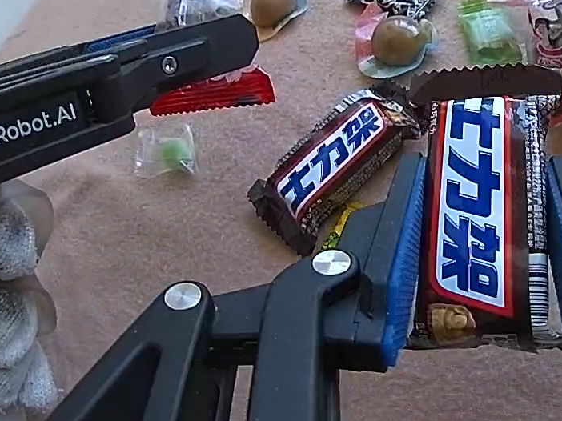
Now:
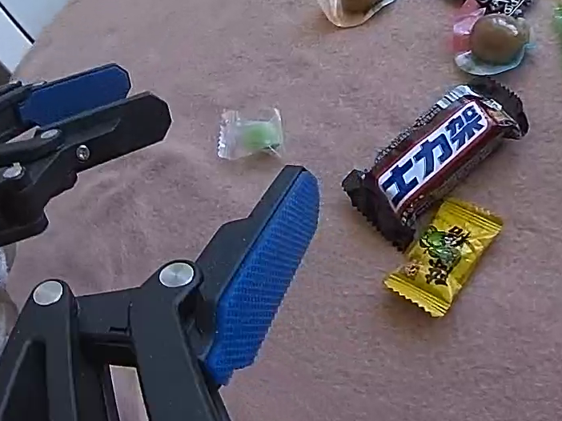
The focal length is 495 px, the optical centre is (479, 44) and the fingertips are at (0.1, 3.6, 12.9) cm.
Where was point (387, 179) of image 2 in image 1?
[285, 185]
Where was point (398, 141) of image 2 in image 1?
[297, 147]
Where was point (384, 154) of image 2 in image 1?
[283, 160]
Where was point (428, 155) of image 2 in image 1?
[325, 159]
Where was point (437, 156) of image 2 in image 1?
[334, 159]
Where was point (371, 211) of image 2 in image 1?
[273, 220]
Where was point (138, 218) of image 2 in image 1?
[66, 242]
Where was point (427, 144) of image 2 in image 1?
[324, 148]
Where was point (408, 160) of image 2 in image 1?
[305, 165]
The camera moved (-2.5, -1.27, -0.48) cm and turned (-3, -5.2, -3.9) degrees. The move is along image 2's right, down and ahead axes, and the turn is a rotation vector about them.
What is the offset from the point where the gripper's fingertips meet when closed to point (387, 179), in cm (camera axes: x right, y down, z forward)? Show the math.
Match in image 1: (285, 185)
Lens distortion: too large to triangulate
Depth ≈ 18.5 cm
Right of the camera ≈ -3.6 cm
Down from the camera ≈ 5.3 cm
From the fingertips = (right, down, depth) − fingertips = (-3.6, 5.3, 18.5) − (0.1, 3.6, 12.9) = (-3.7, 1.7, 5.6) cm
Is that point where the fingertips would close? no
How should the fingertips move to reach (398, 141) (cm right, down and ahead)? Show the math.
Match in image 1: (297, 147)
Lens distortion: too large to triangulate
Depth ≈ 19.6 cm
Right of the camera = (x − centre x) × depth ÷ focal length = (398 − 479) × 19.6 ÷ 495 = -3.2 cm
Down from the camera = (y − centre y) × depth ÷ focal length = (141 − 44) × 19.6 ÷ 495 = 3.8 cm
From the fingertips = (right, down, depth) − fingertips = (-3.2, 3.8, 19.6) − (0.1, 3.6, 12.9) = (-3.3, 0.2, 6.7) cm
Is that point where the fingertips would close? no
